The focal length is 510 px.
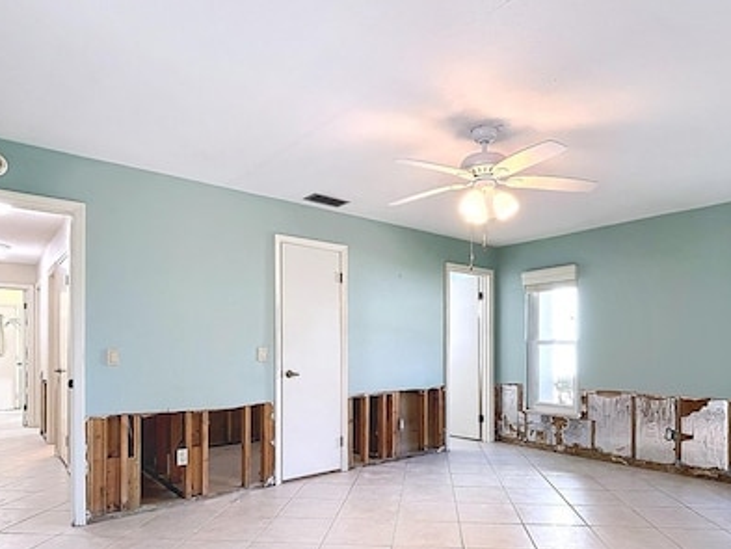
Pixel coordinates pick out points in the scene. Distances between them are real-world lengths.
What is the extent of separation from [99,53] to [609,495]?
4327 mm

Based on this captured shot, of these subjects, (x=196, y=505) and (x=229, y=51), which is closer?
(x=229, y=51)

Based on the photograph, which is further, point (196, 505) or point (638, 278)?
point (638, 278)

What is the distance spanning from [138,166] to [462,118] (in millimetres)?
2314

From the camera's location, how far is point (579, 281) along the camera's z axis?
18.1 feet

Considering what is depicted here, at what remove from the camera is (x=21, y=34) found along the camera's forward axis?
2306 millimetres

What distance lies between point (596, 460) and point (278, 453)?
330cm

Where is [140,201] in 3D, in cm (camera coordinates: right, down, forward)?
(-159, -48, 384)

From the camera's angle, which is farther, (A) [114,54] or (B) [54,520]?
(B) [54,520]

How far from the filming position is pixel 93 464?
3.41 m

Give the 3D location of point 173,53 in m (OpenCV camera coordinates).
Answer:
(-0.81, -0.93, 2.40)

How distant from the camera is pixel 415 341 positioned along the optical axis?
543 centimetres

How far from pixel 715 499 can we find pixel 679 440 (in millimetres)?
864

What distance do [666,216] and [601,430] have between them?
7.33ft

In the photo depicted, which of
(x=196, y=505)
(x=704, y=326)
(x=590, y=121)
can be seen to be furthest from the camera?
(x=704, y=326)

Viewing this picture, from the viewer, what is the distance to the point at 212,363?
402 cm

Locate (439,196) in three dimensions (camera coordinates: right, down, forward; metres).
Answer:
(0.64, -0.62, 4.42)

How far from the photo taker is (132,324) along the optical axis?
3678 millimetres

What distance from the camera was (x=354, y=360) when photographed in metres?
4.90

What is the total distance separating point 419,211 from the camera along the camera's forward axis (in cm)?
488

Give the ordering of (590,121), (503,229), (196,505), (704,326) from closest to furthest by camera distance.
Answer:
(590,121) → (196,505) → (704,326) → (503,229)

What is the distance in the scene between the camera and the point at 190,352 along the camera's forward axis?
12.8ft

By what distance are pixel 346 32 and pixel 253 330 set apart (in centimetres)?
266
